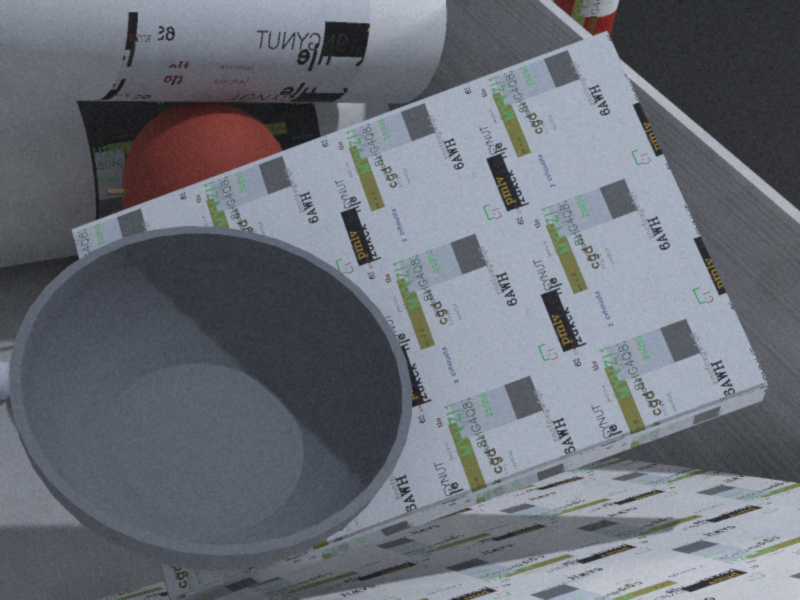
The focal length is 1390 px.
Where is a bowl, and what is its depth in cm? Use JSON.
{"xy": [209, 396], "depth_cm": 43.1}
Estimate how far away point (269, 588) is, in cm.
44.7
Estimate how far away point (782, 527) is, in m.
0.418
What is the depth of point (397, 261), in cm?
44.8
